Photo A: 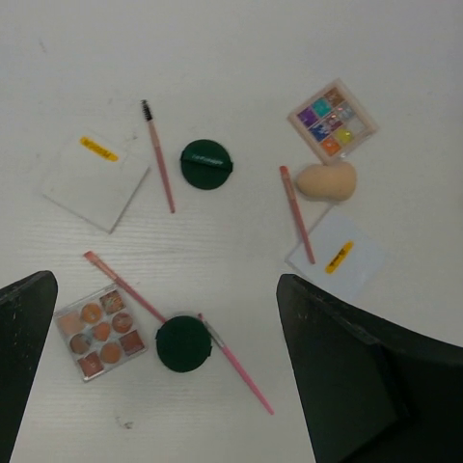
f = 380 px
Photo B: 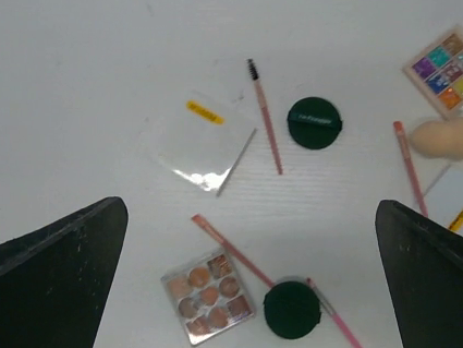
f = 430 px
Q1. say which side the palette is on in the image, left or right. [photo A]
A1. right

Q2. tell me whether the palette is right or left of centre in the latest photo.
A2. right

